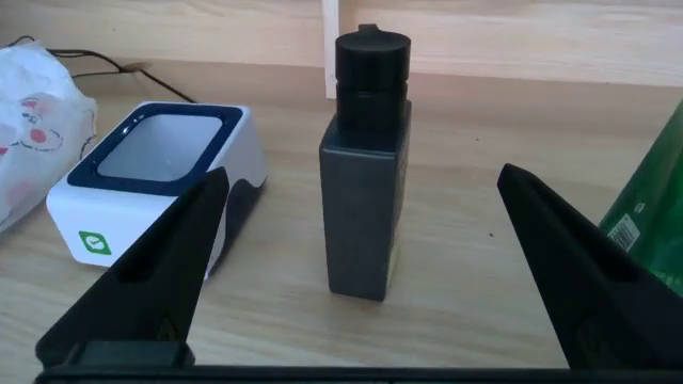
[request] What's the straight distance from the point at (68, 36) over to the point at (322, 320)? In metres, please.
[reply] 0.661
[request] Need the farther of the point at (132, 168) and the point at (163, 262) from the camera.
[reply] point at (132, 168)
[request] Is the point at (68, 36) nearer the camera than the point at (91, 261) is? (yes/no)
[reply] No
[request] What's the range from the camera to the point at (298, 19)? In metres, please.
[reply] 0.487
